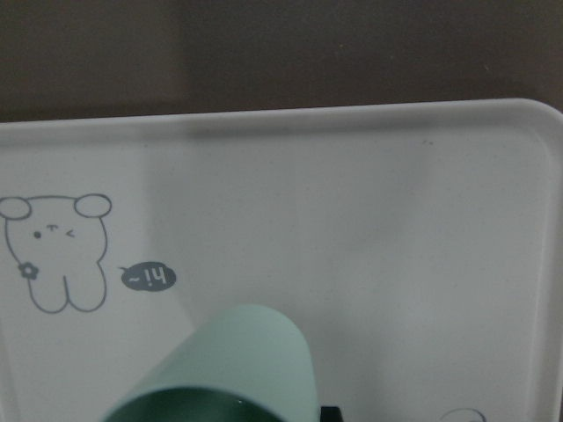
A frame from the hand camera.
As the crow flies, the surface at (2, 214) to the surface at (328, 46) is 7.2 in.
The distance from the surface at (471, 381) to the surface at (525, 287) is 2.2 in.
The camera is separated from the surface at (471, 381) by 8.3 in.
